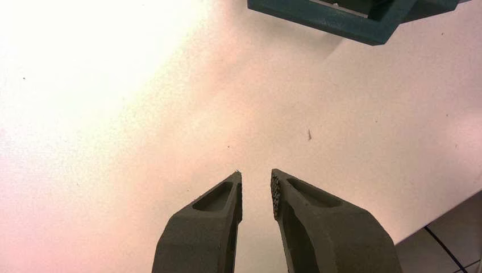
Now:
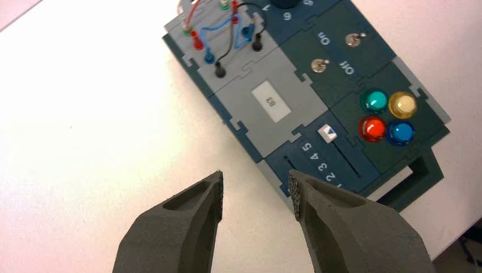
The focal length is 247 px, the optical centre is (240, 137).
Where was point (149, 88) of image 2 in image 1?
[113, 14]
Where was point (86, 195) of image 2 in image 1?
[72, 158]
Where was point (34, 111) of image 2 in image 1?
out of view
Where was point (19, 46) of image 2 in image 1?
out of view
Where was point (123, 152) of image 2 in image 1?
[101, 106]
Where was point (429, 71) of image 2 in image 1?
out of view
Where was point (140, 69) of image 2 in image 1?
out of view
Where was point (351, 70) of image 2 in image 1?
out of view
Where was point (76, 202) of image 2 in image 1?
[64, 166]
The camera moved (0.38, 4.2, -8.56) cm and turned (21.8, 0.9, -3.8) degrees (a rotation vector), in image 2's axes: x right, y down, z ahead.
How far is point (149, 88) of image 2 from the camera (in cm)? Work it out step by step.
Match in image 1: (113, 14)
Lens distortion: small
Without the rotation = (113, 14) rotated by (-21.8, -0.9, 3.8) degrees = (127, 109)
Disparity in x = 127 - 149 = -22 px
Pixels from centre = 127 - 240 = -113 px
Depth = (focal length * move right - pixels from centre * move ahead) / disparity = (247 * 0.38 - (-113) * (-8.56)) / (-22) = (93.86 - 967.28) / (-22) = -873.42 / (-22) = 39.7 cm
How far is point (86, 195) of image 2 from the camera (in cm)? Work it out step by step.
Match in image 1: (72, 158)
Lens distortion: small
Without the rotation = (72, 158) rotated by (-21.8, -0.9, 3.8) degrees = (44, 248)
Disparity in y = 248 - 195 = 53 px
Pixels from centre = 248 - 137 = 111 px
Depth = (focal length * move down - pixels from centre * move ahead) / disparity = (247 * 4.2 - 111 * (-8.56)) / 53 = (1037.4 - (-950.16)) / 53 = 1987.56 / 53 = 37.5 cm
